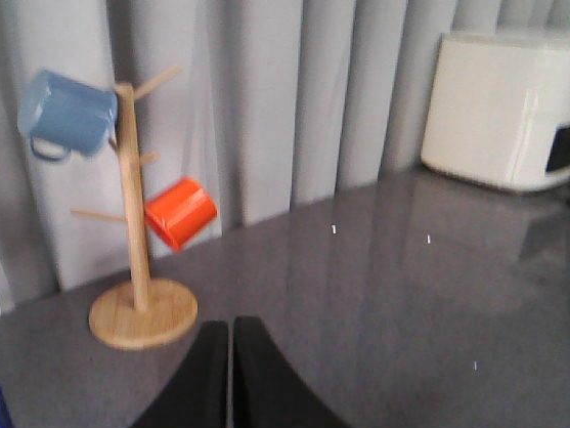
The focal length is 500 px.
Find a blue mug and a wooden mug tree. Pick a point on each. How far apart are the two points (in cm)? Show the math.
Blue mug: at (66, 113), depth: about 45.0 cm
Wooden mug tree: at (143, 312), depth: about 59.8 cm
Offset across the image: about 20.9 cm
Depth offset = 59.8 - 45.0 = 14.8 cm
Total distance = sqrt(offset across the image^2 + depth offset^2) = sqrt(20.9^2 + 14.8^2) = 25.6 cm
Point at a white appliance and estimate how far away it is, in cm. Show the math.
Position in the image: (498, 122)
Opposite edges: (495, 35), (495, 186)
Size in the image = 186 - 35 = 151 px
True size: about 25.6 cm
Distance from the camera = focal length * true size / size in the image = 500 * 25.6 / 151 = 84.8 cm
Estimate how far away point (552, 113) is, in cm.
83.4
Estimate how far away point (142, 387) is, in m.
0.509
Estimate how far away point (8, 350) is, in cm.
56.9
